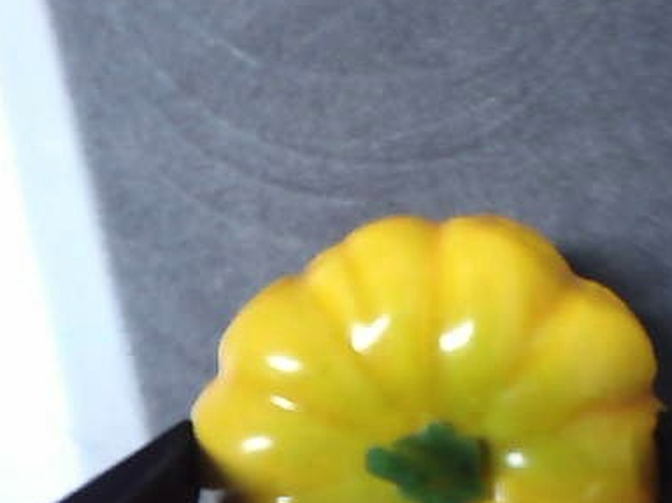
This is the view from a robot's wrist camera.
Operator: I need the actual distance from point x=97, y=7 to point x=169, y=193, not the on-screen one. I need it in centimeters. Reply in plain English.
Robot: Going straight from point x=97, y=7 to point x=169, y=193 covers 5.0 cm.
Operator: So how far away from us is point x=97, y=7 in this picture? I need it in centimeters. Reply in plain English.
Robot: The distance between the lens and point x=97, y=7 is 20.0 cm.
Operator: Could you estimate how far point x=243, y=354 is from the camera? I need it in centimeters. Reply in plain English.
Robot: Point x=243, y=354 lies at roughly 11.4 cm from the camera.
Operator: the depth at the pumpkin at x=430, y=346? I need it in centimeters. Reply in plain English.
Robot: The z-distance from the camera to the pumpkin at x=430, y=346 is 10.7 cm.
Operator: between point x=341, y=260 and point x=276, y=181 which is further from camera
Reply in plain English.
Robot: Seen from the camera, of point x=341, y=260 and point x=276, y=181 the further one is point x=276, y=181.
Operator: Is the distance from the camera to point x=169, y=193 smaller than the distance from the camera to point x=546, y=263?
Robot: nope
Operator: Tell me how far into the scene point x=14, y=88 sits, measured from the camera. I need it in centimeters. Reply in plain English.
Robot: The estimated depth of point x=14, y=88 from the camera is 20.3 cm.
